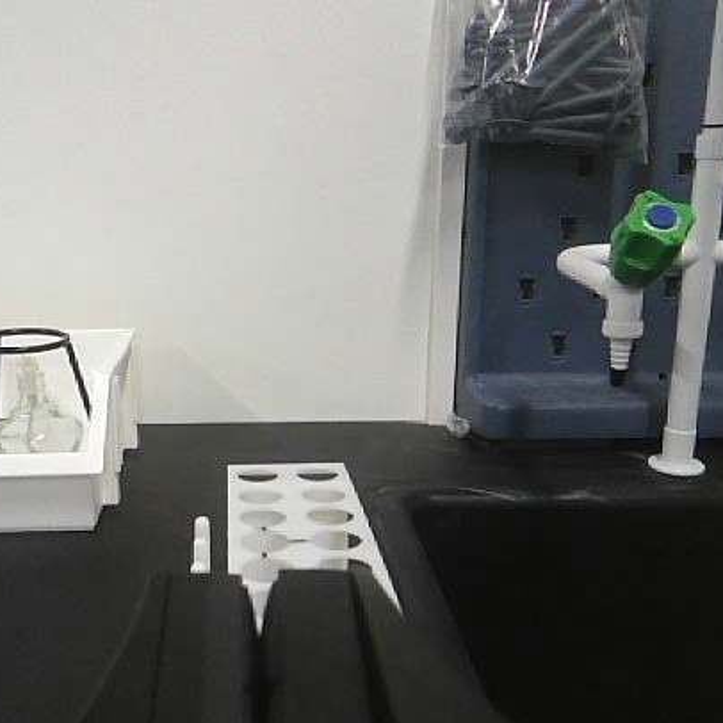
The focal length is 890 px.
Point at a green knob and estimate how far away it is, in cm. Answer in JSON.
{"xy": [652, 232], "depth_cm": 51.7}
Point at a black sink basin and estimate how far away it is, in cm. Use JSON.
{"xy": [647, 636], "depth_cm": 73.2}
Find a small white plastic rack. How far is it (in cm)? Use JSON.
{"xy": [296, 515], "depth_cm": 44.2}
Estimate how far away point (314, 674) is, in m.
0.094
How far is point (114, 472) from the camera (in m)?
0.677
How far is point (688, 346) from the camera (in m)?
0.723
